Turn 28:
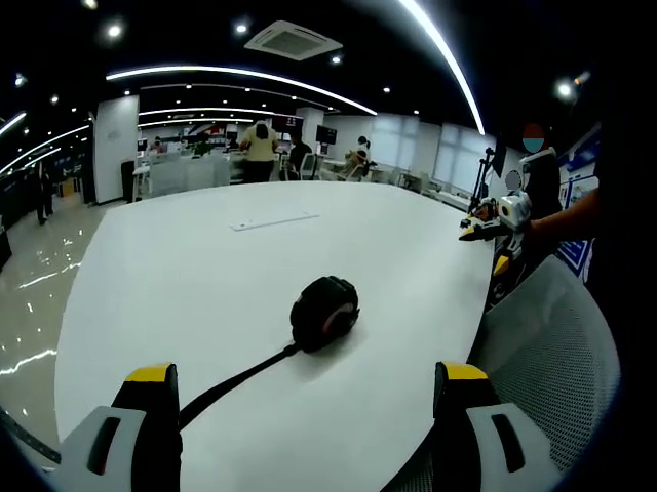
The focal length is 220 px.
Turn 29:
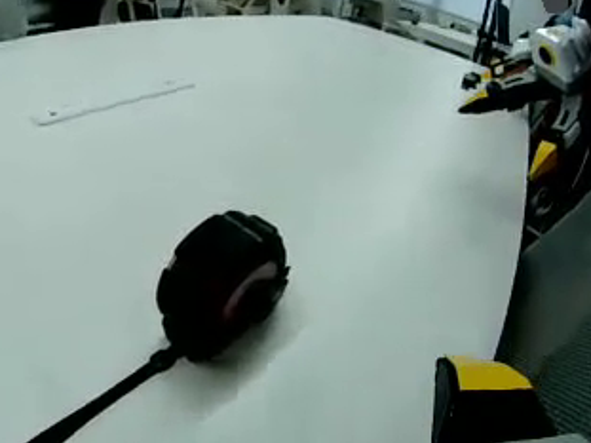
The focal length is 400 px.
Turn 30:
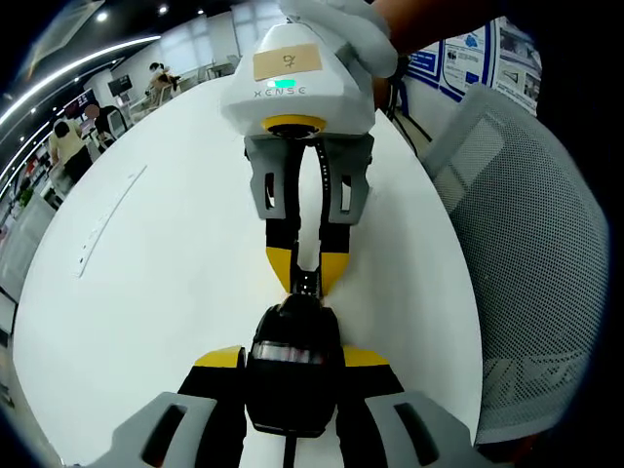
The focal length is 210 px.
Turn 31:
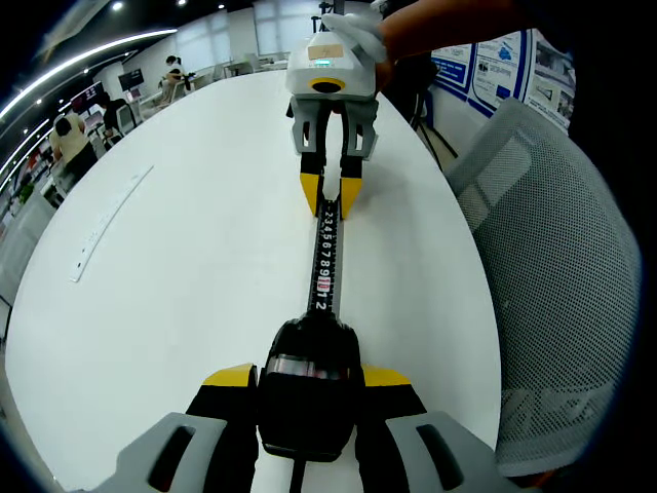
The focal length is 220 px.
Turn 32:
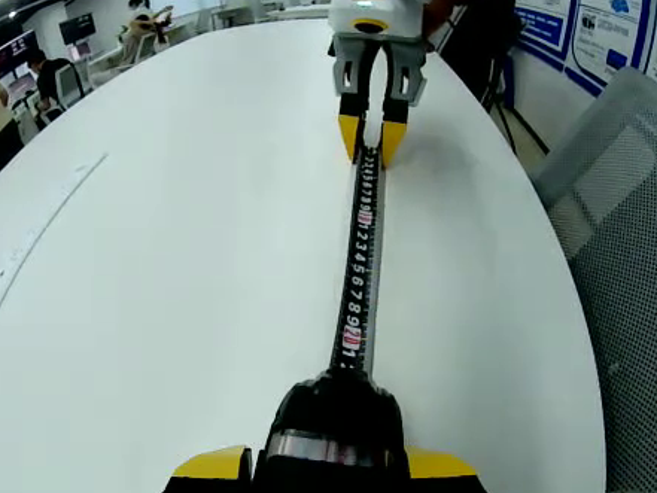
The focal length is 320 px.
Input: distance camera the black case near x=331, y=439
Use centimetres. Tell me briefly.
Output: Roughly 7.4 centimeters from the viewpoint.
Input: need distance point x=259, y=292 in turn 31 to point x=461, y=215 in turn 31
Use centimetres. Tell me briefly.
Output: approx 27.3 centimeters
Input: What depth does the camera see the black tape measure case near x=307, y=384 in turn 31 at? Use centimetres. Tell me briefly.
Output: Looks like 8.2 centimeters.
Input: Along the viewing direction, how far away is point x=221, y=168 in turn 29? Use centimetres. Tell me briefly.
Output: Depth: 45.8 centimeters.
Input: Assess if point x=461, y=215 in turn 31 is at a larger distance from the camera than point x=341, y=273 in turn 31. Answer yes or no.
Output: yes
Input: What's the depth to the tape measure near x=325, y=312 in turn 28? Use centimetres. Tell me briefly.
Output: That's 22.7 centimeters.
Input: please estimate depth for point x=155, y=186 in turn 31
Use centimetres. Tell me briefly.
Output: 30.3 centimeters, roughly.
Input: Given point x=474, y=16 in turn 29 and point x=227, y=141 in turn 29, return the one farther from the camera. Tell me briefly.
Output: Point x=474, y=16 in turn 29.
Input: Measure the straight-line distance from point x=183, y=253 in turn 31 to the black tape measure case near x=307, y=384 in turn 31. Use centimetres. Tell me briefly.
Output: My estimate is 21.2 centimeters.
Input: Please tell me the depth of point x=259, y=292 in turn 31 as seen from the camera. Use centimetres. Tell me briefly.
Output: Roughly 19.1 centimeters.
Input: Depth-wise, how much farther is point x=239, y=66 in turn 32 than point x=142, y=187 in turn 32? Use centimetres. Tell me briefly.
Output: It's 33.2 centimeters farther away.
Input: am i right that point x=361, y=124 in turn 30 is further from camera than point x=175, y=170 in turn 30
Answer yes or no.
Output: no
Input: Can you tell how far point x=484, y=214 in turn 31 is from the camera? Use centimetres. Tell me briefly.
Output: It's 23.6 centimeters away.
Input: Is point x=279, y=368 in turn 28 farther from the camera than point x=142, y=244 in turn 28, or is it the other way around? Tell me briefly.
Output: point x=142, y=244 in turn 28
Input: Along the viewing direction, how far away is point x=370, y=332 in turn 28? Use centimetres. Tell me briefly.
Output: About 30.0 centimeters.
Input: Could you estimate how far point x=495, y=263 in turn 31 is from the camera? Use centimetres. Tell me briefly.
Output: Roughly 20.9 centimeters.
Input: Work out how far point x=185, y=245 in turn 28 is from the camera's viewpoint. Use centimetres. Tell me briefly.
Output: Estimated at 45.0 centimeters.
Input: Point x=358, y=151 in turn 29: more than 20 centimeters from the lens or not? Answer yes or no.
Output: yes
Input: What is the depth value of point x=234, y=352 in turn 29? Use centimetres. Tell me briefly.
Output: The depth is 26.4 centimeters.
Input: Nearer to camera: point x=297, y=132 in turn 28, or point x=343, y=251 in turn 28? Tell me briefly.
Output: The closer one is point x=343, y=251 in turn 28.
